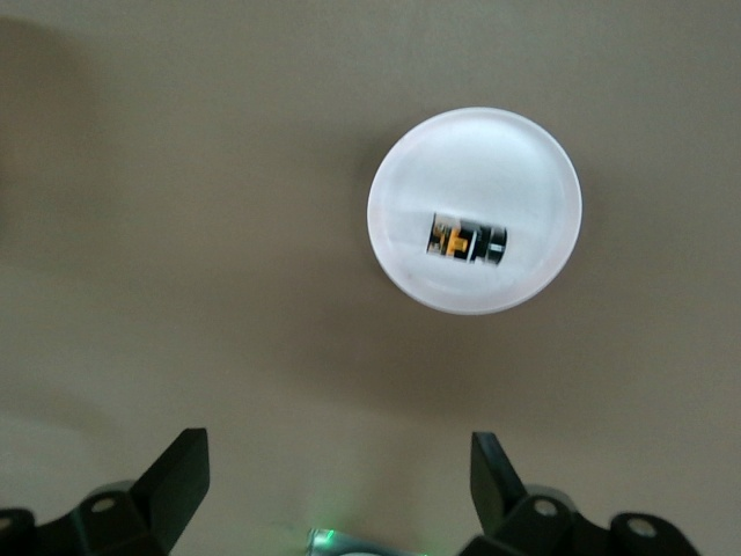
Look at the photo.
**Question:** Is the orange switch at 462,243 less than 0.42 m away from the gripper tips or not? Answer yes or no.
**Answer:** yes

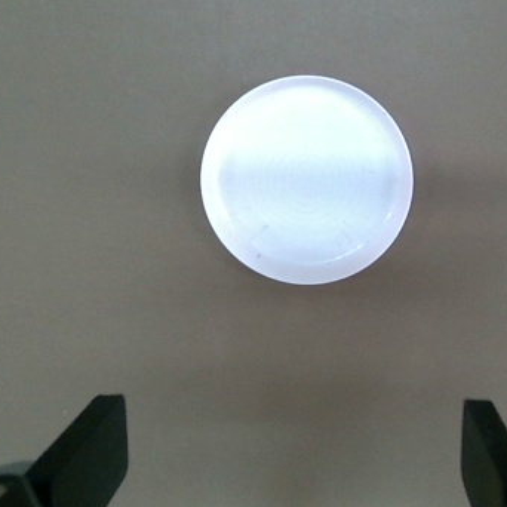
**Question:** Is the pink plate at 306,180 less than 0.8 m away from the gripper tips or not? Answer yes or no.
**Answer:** yes

